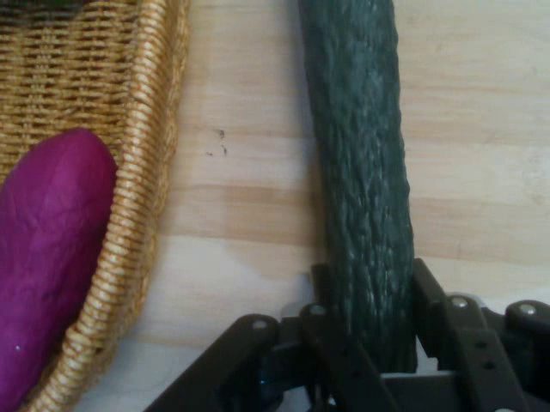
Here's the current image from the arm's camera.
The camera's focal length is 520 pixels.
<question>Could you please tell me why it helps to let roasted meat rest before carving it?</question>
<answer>Resting helps the meat hold on to its juices, so less liquid runs out when it is carved.</answer>
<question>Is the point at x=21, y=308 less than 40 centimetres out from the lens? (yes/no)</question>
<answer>yes</answer>
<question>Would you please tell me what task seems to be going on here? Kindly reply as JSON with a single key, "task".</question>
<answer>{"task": "gripping a long green vegetable with a robotic gripper"}</answer>
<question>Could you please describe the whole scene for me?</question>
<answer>A black gripper is positioned around the lower end of a long, dark green, bumpy cucumber on a light wooden surface. To the left is a tan woven basket with a smooth purple vegetable-like item in it.</answer>
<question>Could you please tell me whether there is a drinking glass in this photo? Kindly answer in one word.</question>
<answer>No</answer>
